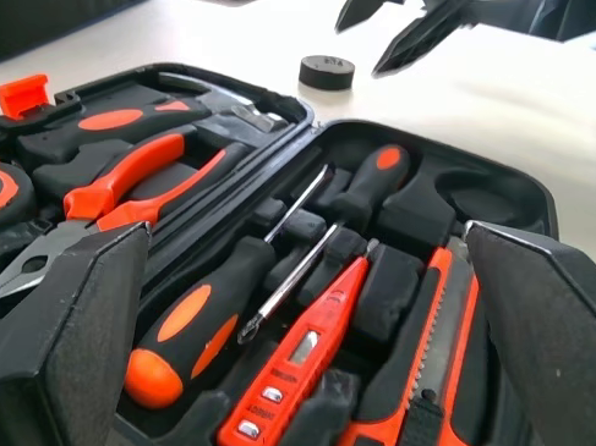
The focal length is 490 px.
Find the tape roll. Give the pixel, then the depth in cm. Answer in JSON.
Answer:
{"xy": [327, 71], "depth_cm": 38.8}

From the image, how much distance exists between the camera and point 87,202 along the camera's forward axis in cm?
21.2

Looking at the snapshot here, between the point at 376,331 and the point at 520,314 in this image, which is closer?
the point at 520,314

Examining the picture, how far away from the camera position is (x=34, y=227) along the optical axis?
0.665 feet

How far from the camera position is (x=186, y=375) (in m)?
0.161

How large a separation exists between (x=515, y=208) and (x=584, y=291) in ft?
0.718

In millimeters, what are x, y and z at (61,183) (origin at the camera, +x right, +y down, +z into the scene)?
(-113, -19, 224)

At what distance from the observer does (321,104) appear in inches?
14.46

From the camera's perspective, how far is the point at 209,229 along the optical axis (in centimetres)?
20.6

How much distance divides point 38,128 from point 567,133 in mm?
378

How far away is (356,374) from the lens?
17.7 cm

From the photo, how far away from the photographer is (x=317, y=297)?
0.200m

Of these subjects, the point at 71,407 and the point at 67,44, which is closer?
the point at 71,407

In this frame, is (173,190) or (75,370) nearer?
(75,370)

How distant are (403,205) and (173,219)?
0.375ft

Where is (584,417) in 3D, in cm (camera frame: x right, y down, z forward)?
(3.9, 2.7, 6.8)

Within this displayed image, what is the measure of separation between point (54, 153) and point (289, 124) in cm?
14.5

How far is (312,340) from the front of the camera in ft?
0.569
